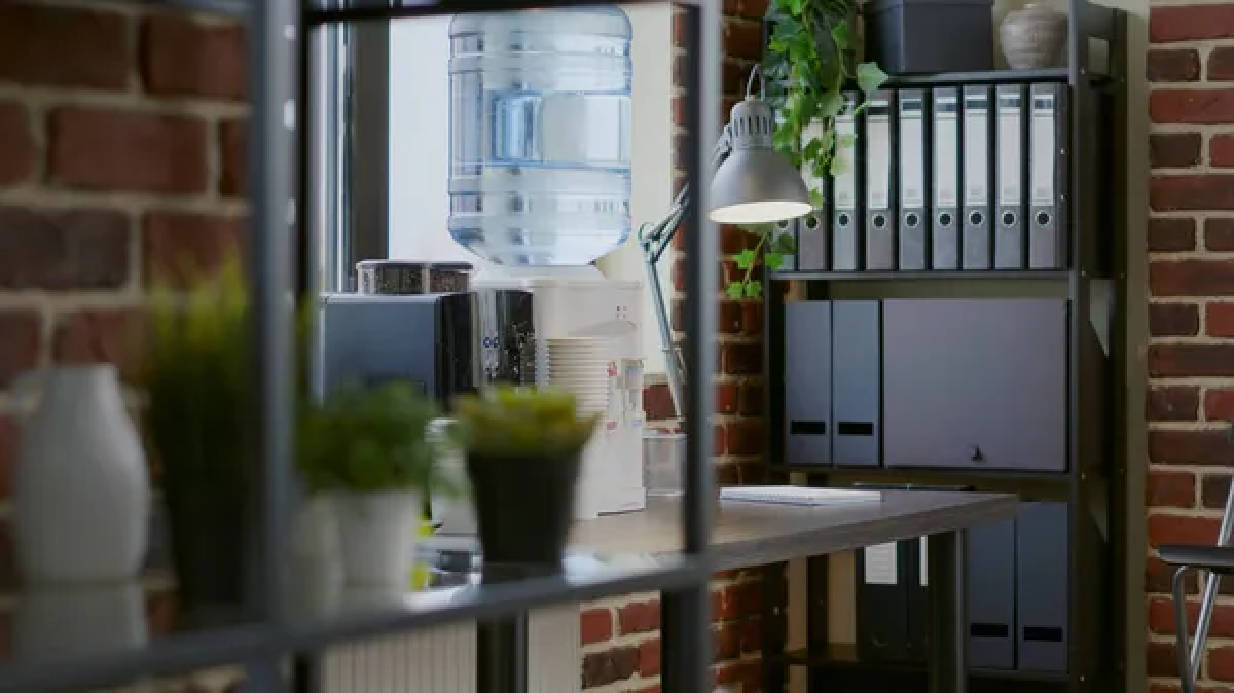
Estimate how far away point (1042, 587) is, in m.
4.16
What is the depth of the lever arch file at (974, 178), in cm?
421.5
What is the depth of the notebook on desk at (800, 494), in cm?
320.7
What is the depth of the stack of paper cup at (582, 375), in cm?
289.3
